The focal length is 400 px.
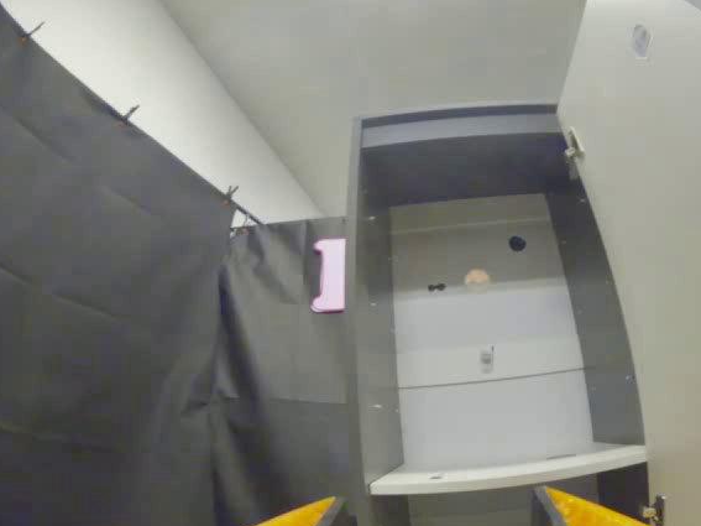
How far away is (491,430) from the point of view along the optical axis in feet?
2.06

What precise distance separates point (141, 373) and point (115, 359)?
9.7 cm

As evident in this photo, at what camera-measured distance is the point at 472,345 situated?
2.324 ft

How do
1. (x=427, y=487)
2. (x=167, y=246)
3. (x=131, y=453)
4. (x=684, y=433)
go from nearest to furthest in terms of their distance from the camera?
(x=684, y=433), (x=427, y=487), (x=131, y=453), (x=167, y=246)

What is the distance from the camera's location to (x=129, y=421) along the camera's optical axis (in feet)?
2.80

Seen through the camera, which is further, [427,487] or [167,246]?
[167,246]

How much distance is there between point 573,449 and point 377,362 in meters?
0.42

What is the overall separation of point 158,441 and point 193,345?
1.042 ft

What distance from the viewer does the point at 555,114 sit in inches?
23.07

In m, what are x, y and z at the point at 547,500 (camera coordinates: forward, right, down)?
(0.106, 0.067, 0.098)

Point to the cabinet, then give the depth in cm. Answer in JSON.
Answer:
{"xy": [490, 359], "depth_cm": 68.5}

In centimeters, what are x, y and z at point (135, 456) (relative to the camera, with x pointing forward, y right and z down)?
(78.9, -58.0, 52.5)

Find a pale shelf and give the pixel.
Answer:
(508, 474)

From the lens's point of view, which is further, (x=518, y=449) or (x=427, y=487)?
(x=518, y=449)

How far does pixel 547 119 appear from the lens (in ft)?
1.92

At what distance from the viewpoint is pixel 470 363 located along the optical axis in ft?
2.28

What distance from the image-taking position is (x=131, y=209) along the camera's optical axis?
3.912ft

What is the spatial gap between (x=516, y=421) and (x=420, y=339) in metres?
0.26

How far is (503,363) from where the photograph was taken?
67.2 cm
